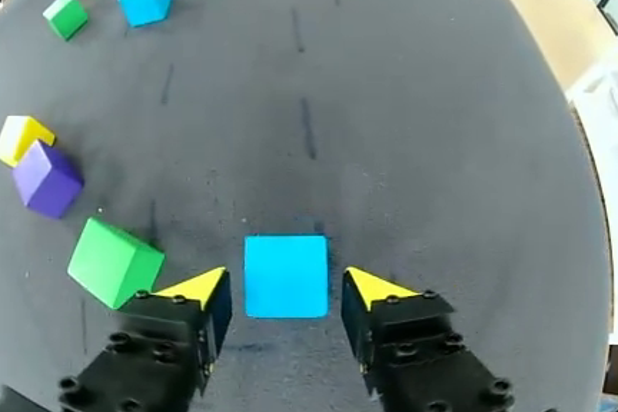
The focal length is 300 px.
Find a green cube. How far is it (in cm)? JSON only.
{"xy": [116, 262], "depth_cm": 10.2}
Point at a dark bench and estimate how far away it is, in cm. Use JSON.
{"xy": [431, 102], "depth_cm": 16.4}
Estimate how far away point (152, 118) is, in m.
0.162
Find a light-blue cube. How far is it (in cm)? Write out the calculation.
Location: (286, 262)
Endpoints: (243, 276), (328, 276)
Apparent size = 328 - 243 = 85 px
True size: about 3.0 cm
Depth = focal length * true size / apparent size = 300 * 3.0 / 85 = 10.6 cm
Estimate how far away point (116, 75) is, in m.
0.176
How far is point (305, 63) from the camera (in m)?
0.175
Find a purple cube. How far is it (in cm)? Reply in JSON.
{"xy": [49, 179], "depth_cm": 11.9}
